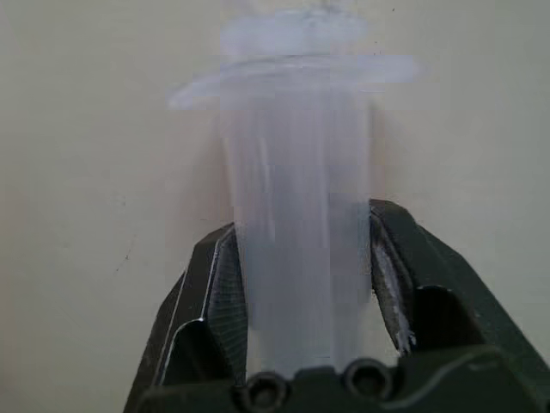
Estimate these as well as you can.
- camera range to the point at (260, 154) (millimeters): 76
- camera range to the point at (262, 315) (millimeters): 85
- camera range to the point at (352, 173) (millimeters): 77
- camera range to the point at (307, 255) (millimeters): 77
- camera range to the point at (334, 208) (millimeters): 76
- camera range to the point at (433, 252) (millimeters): 67
